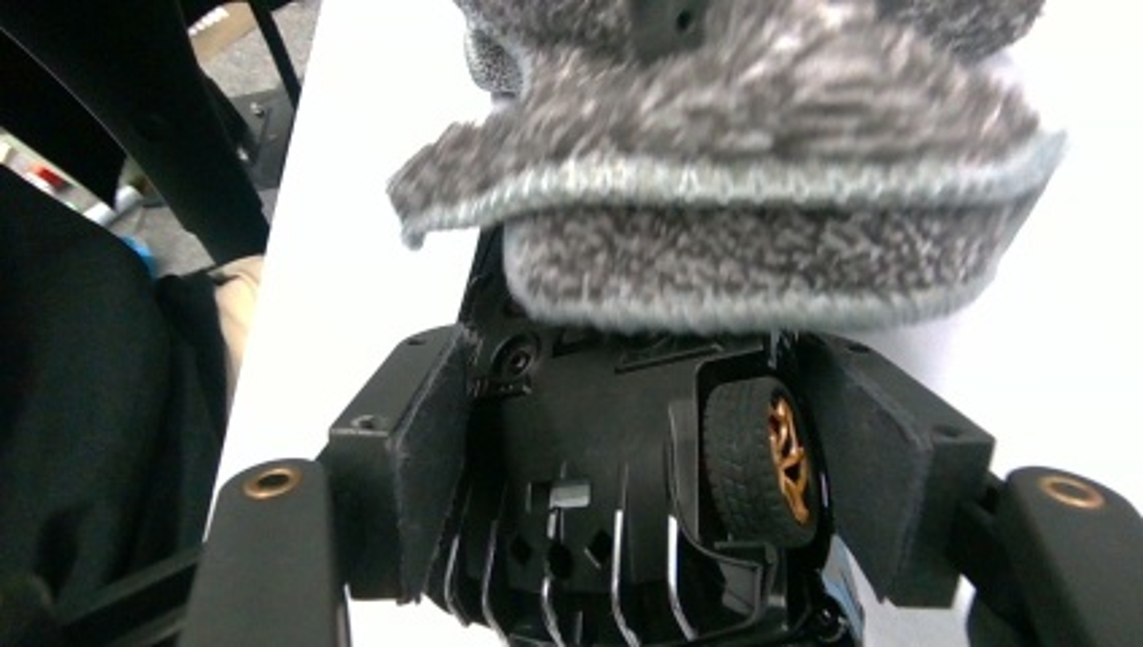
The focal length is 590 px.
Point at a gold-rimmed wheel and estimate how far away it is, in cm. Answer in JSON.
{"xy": [758, 456], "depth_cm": 6.9}
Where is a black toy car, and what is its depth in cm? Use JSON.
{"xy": [594, 446], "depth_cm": 8.0}
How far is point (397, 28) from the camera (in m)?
0.225
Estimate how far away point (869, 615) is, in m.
0.096
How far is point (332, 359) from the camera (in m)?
0.154
